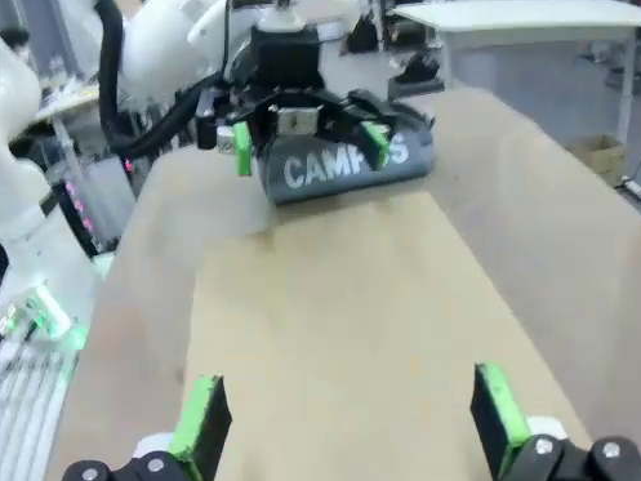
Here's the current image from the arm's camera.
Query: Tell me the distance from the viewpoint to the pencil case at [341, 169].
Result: 544 millimetres
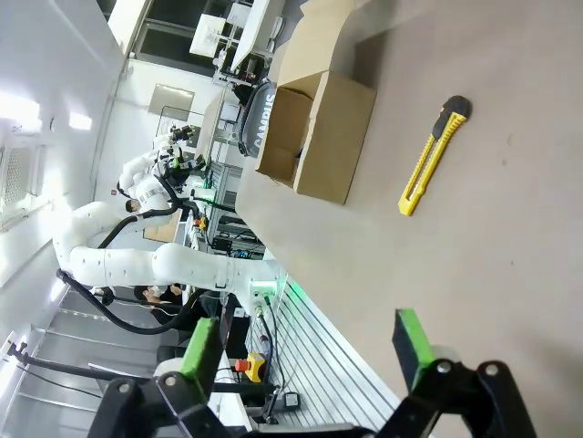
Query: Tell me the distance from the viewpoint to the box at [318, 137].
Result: 447 millimetres
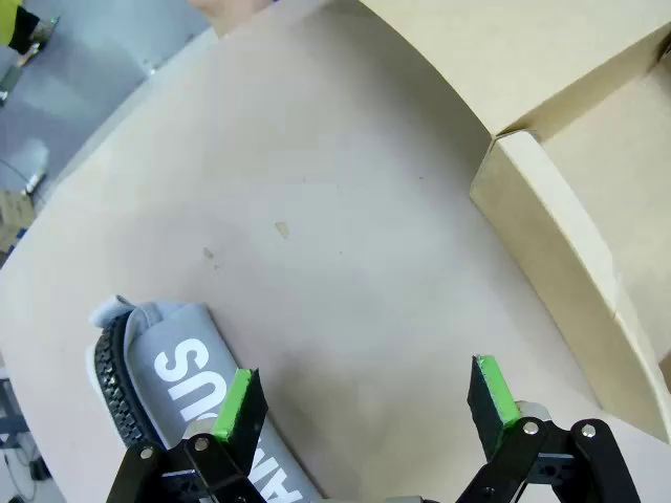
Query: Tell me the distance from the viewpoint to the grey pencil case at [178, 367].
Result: 220 millimetres
